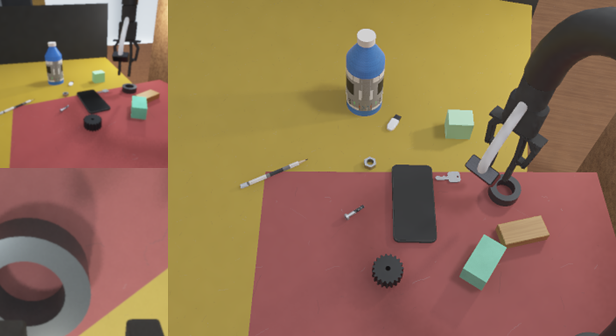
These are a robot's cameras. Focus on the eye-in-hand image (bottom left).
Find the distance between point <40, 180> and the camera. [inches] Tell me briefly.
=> The camera is separated from point <40, 180> by 5.4in.
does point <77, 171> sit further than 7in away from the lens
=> No.
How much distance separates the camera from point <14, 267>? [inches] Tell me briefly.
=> The camera's distance to point <14, 267> comes out to 6.1in.
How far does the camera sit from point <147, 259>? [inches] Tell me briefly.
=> Looking through the camera, point <147, 259> is about 6.1in away.
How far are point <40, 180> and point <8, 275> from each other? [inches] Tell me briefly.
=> The distance separating point <40, 180> and point <8, 275> is roughly 1.8in.
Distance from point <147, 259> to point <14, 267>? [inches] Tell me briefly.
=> The estimated distance from point <147, 259> to point <14, 267> is 2.4in.
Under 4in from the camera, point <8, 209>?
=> No.
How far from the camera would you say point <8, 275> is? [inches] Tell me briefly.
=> Along the camera's viewing axis, point <8, 275> is 6.1in out.
